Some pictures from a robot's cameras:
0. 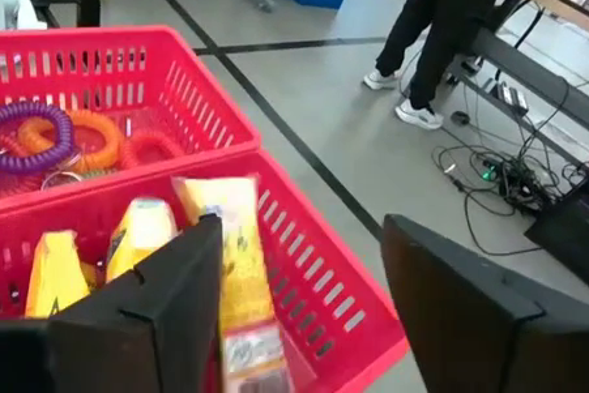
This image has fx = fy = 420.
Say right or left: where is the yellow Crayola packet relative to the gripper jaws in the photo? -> left
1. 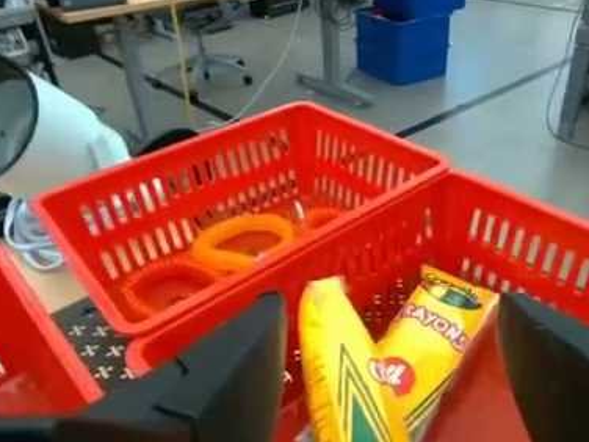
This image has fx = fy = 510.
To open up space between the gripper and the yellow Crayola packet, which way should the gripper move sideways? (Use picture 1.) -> left
